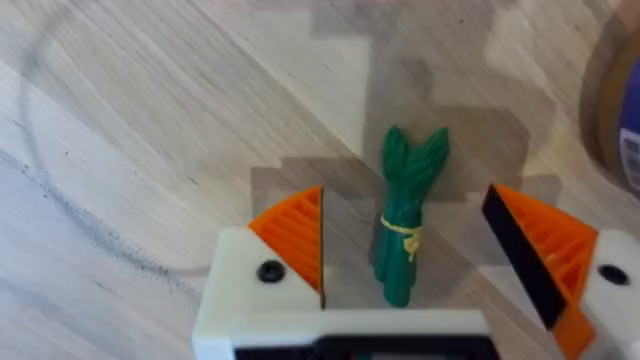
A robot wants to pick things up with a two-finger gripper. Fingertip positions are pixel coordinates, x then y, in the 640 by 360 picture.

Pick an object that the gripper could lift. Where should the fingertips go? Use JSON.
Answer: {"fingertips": [[361, 209], [436, 213]]}

